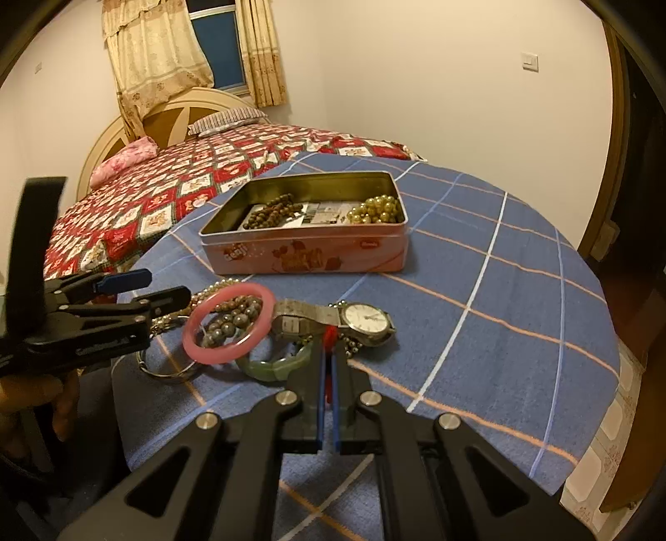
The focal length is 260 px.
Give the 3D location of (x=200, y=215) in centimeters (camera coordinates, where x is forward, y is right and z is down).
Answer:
(35.8, -19.7, -10.7)

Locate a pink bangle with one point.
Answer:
(226, 329)

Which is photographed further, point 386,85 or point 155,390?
point 386,85

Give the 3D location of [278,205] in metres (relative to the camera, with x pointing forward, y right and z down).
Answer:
(0.310, -0.060, -0.100)

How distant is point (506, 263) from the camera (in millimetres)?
217

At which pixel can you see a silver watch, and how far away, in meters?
[366, 322], 0.160 meters

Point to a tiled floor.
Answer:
(612,449)

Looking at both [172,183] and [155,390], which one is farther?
[172,183]

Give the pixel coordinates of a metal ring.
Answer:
(166, 373)

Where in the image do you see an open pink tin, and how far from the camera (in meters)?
[308, 253], 0.224 meters

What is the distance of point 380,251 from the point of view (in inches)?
8.45

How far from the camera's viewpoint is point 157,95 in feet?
4.331

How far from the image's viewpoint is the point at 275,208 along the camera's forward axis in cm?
30.5

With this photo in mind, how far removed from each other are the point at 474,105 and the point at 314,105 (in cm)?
172.8

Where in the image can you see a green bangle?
[275,365]

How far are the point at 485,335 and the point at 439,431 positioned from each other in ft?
0.439

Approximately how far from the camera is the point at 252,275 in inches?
9.74

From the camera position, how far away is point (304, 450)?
65mm

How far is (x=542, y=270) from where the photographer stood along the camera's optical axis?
196mm

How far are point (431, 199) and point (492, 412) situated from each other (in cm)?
30.4

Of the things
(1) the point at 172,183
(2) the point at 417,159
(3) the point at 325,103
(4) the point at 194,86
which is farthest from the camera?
(3) the point at 325,103

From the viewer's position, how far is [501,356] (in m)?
0.145

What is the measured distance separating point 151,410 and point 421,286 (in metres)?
0.237
